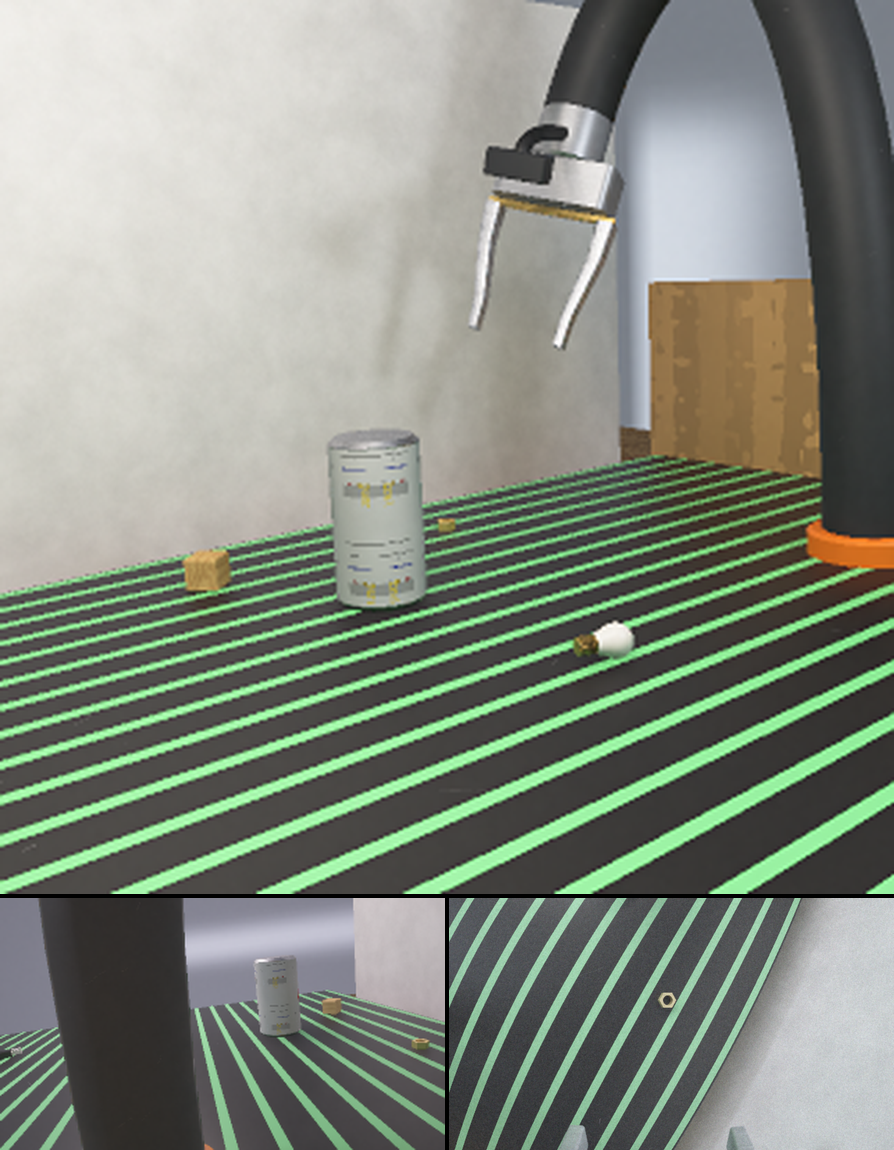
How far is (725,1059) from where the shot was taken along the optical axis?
341mm

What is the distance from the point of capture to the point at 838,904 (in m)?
0.40

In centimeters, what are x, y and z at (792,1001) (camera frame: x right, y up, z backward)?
(18.5, 3.3, -41.1)

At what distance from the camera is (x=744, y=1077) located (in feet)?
1.40

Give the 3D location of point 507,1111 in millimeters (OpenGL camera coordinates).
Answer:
(-184, -100, -276)

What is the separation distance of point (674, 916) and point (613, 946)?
78 mm

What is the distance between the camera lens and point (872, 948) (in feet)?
0.98

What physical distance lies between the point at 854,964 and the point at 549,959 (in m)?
0.37

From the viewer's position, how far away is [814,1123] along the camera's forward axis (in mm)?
267

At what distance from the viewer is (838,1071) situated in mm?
275

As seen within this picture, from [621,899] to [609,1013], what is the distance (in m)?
0.13

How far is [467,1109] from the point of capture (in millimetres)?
262

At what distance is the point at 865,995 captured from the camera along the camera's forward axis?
28.3 centimetres

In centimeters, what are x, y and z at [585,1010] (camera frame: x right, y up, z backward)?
(-9.0, 1.5, -29.2)

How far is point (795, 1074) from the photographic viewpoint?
334 mm
